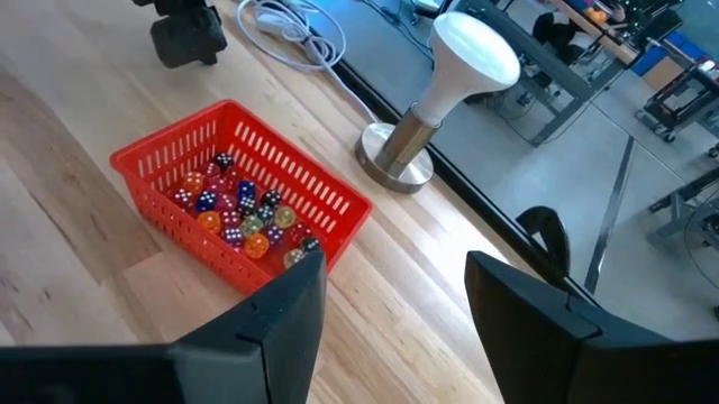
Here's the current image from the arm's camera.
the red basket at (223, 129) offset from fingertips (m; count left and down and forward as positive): (0.133, -0.005, 0.213)
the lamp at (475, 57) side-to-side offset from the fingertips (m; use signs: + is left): -0.085
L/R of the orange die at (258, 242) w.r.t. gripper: left
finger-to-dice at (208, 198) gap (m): 0.220
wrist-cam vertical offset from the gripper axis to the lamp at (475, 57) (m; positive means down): -0.062
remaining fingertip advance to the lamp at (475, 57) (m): 0.250
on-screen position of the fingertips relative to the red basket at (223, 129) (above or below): below
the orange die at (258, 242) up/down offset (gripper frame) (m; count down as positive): 0.073
